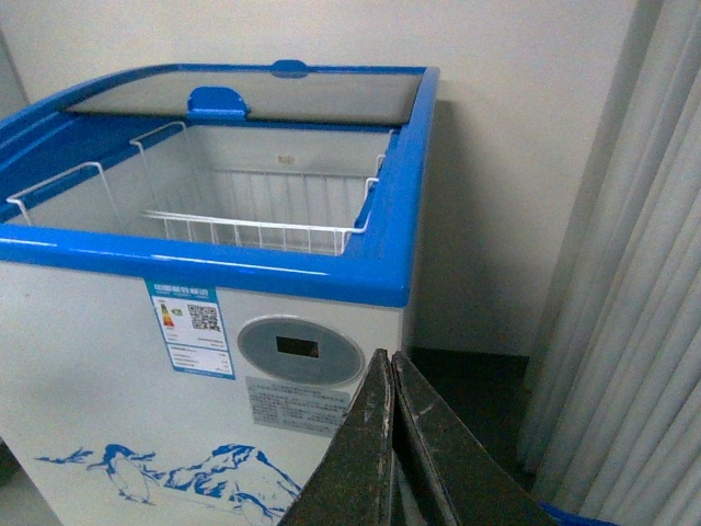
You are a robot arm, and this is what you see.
[request] distance from camera to the spot at (655, 492)?
[reply] 22.1 in
[request] The spot at (655, 185) vs the spot at (222, 322), which is nearer the lens?
[reply] the spot at (222, 322)
[request] distance camera the spot at (618, 109)
[reply] 28.8 in
[request] Find the depth of the spot at (366, 321).
[reply] 13.8 in
[request] distance the spot at (618, 109) and the spot at (655, 492)
[reply] 23.2 in
[request] Depth reading at the spot at (119, 219)?
[reply] 27.5 in
[request] If I'm looking through this camera, how far away is the spot at (190, 290)?
[reply] 14.6 in
[request] Between the spot at (655, 185) and the spot at (366, 321), how far is it?
[reply] 18.6 in
